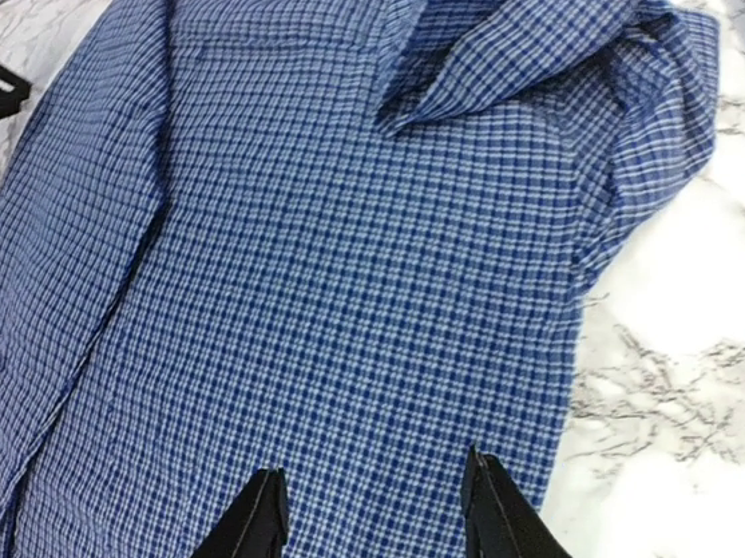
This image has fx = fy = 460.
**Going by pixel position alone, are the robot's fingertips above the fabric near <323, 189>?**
no

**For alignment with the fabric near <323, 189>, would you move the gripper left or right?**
left

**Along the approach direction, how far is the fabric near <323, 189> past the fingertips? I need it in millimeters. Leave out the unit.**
171

